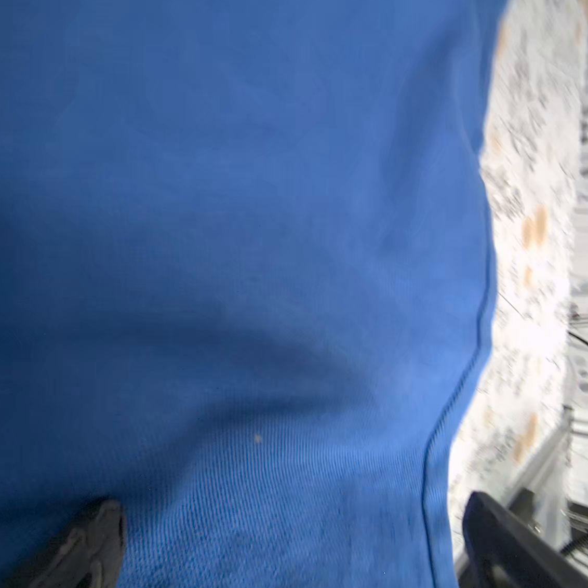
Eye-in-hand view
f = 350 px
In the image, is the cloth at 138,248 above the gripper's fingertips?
Yes.

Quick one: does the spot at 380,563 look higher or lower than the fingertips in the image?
In the image, the spot at 380,563 appears lower than the fingertips.

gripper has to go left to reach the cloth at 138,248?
Yes

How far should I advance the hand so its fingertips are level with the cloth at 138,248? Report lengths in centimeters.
The cloth at 138,248 is 2.7 cm ahead.

